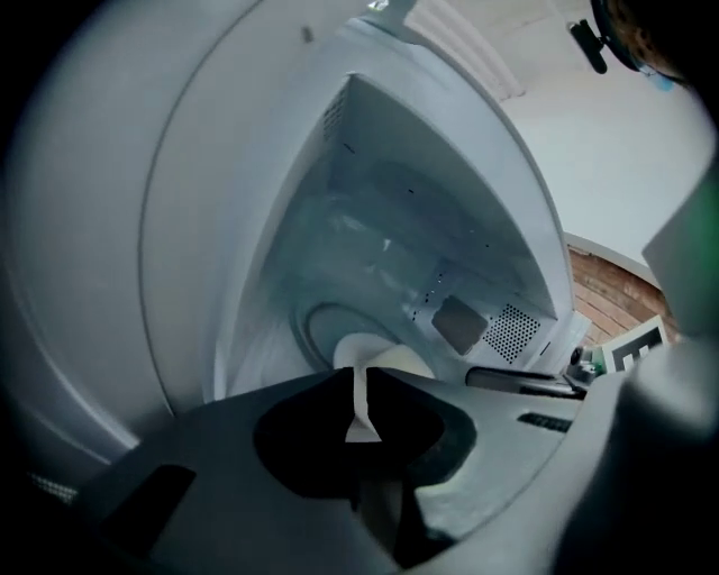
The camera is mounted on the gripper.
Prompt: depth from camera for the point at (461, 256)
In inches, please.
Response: approx. 10.4 inches

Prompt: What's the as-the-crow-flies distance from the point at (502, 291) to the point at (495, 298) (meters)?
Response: approx. 0.015 meters

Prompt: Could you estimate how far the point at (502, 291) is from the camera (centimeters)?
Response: approx. 21.2 centimeters

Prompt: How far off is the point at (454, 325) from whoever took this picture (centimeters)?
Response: approx. 27.2 centimeters

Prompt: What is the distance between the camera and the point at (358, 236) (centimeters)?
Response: approx. 31.3 centimeters

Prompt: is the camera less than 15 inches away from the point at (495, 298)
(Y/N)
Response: Y

